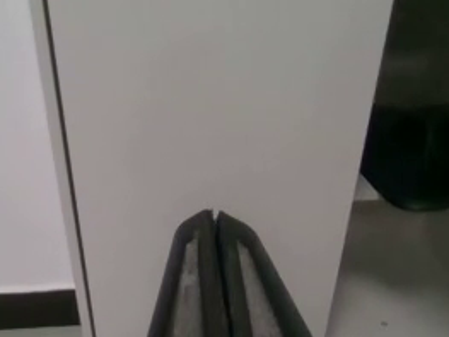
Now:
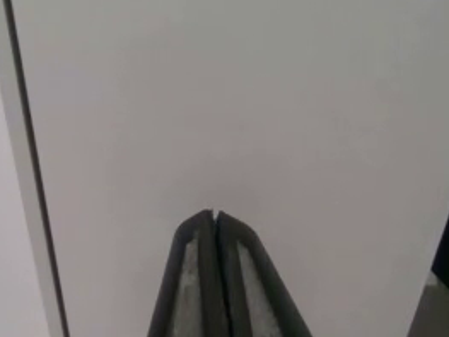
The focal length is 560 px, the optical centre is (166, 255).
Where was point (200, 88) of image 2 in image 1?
[178, 20]
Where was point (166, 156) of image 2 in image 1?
[155, 72]
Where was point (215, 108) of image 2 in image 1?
[190, 35]
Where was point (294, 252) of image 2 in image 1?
[253, 153]
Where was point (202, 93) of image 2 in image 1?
[179, 24]
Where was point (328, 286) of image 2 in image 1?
[281, 183]
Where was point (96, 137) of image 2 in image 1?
[105, 57]
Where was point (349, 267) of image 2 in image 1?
[296, 167]
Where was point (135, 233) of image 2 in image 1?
[133, 135]
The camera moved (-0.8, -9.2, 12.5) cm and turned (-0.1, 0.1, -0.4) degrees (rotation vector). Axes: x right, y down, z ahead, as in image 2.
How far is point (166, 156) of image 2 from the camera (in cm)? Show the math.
In image 1: (155, 72)
Lens distortion: small
Without the rotation = (155, 72) rotated by (0.1, -0.1, 0.4) degrees = (155, 71)
Shift in y = 71 − 156 = -85 px
Pixels from centre = 71 − 255 = -184 px
Depth = (focal length × move down − pixels from centre × move ahead) / shift = (560 × (-9.2) − (-184) × 12.5) / (-85) = (-5152 − (-2300)) / (-85) = -2852 / (-85) = 33.6 cm
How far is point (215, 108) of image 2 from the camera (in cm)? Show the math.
In image 1: (190, 35)
Lens distortion: small
Without the rotation = (190, 35) rotated by (0.1, -0.1, 0.4) degrees = (191, 34)
Shift in y = 34 − 108 = -74 px
Pixels from centre = 34 − 255 = -221 px
Depth = (focal length × move down − pixels from centre × move ahead) / shift = (560 × (-9.2) − (-221) × 12.5) / (-74) = (-5152 − (-2762.5)) / (-74) = -2389.5 / (-74) = 32.3 cm
